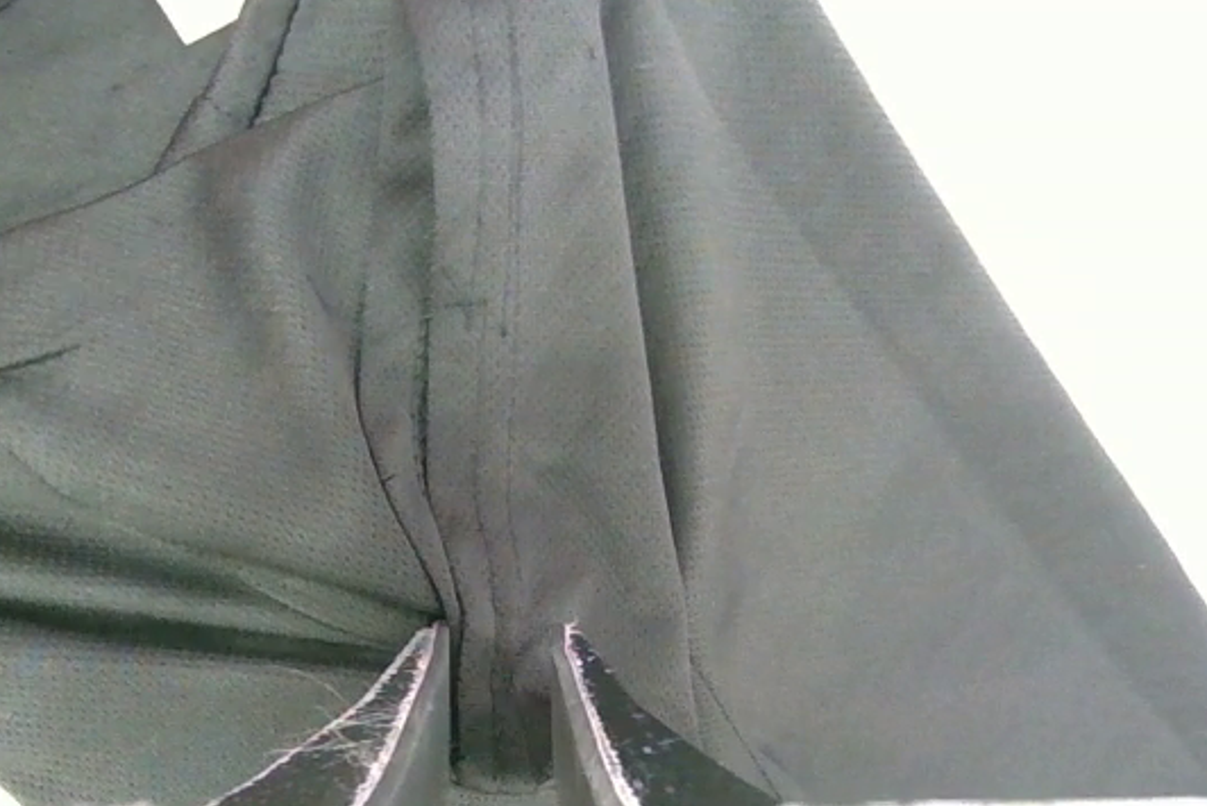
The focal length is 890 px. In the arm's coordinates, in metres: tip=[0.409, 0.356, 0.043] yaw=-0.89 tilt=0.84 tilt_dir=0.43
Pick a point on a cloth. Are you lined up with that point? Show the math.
Cloth: pixel (311, 334)
Going straight down, the gripper lands at: (487, 646)
Error right in the image ≈ -0.029 m
Error up in the image ≈ 0.053 m
Image right, in the arm's axes = (cos(yaw), sin(yaw)) = (cos(-0.89), sin(-0.89)) = (0.629, -0.777)
Image up, in the arm's axes = (-sin(yaw), cos(yaw)) = (0.777, 0.629)
Move = error right × image right + error up × image up = -0.029 × (0.629, -0.777) + 0.053 × (0.777, 0.629) = (0.023, 0.056) m
Goal = tip + move = (0.409, 0.356) + (0.023, 0.056) = (0.432, 0.412) m
Distance to move = √(0.023² + 0.056²) = 0.061 m
Lined up (within 0.02 m)? 0.061 ≥ 0.02, so no
